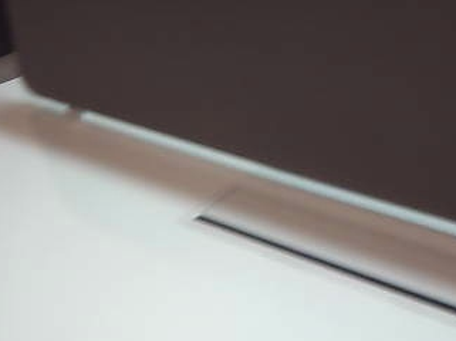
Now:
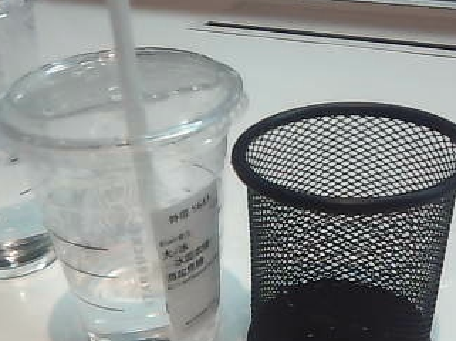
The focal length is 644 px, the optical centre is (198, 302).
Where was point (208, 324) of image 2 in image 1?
out of view
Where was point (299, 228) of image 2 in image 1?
out of view
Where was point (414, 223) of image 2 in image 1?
out of view
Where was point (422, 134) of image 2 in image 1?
out of view
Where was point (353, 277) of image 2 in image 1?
out of view
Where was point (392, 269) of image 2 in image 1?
out of view
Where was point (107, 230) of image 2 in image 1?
out of view
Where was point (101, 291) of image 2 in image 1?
out of view
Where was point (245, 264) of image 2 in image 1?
out of view
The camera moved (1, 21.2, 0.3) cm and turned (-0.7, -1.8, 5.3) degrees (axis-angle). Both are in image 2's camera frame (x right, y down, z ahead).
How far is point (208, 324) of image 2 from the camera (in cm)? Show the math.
Same point in image 1: out of view, so can't triangulate
Depth ≈ 29.8 cm
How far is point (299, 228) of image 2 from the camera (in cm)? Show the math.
Same point in image 1: out of view, so can't triangulate
Depth ≈ 23.6 cm
